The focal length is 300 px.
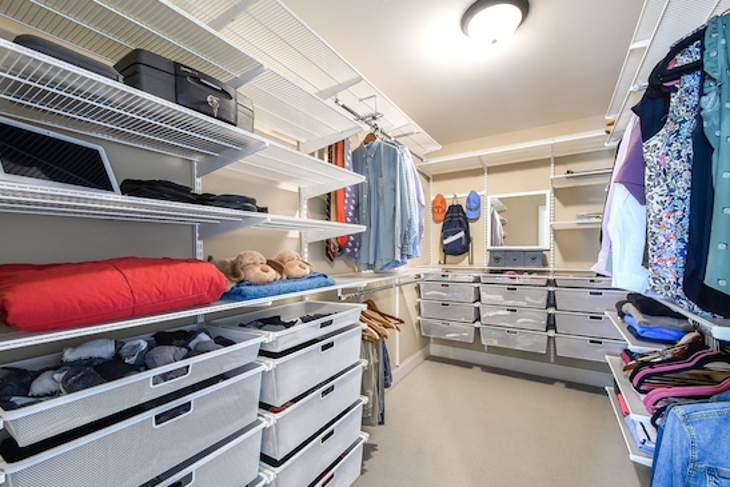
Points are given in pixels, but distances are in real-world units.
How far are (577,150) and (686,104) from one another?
241 centimetres

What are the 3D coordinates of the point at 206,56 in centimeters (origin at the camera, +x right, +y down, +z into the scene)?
(-60, -70, 122)

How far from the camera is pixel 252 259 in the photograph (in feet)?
4.47

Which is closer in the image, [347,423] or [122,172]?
[122,172]

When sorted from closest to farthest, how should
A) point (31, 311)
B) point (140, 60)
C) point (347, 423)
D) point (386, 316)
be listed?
point (31, 311), point (140, 60), point (347, 423), point (386, 316)

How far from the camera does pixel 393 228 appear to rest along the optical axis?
2141 mm

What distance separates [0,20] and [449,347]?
378 centimetres

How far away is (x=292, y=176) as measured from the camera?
5.87 ft

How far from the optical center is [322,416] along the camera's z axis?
134 centimetres

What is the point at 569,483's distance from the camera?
1567mm

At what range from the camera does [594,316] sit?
2.44 metres

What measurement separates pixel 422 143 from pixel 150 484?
2773 millimetres

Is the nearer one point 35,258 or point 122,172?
point 35,258

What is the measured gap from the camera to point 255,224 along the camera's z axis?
4.19 ft

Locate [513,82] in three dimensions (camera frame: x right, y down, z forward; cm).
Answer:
(111, -119, 225)

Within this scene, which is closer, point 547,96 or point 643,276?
point 643,276

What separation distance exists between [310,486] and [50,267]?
1257mm

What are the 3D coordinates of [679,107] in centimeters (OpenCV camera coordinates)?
(82, -35, 77)

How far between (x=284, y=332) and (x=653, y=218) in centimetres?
125

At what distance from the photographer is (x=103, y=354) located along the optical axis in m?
0.94

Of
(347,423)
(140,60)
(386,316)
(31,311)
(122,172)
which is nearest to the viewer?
(31,311)

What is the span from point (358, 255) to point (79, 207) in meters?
1.55

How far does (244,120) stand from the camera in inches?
49.2
